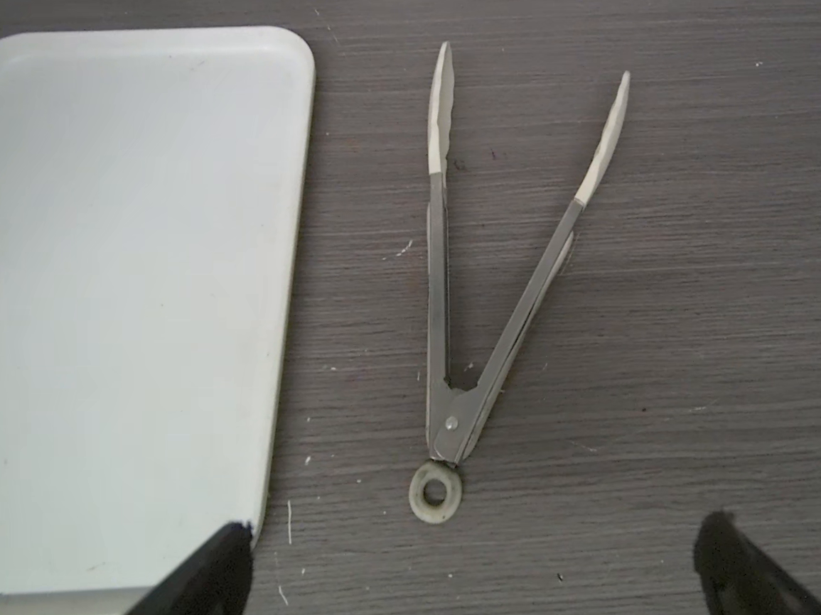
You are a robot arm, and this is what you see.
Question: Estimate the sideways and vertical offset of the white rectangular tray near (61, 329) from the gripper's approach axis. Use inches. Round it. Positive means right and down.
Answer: -8, 2

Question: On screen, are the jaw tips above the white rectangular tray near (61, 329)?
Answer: no

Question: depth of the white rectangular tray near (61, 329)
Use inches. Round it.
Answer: 10

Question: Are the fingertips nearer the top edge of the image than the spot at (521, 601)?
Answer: yes

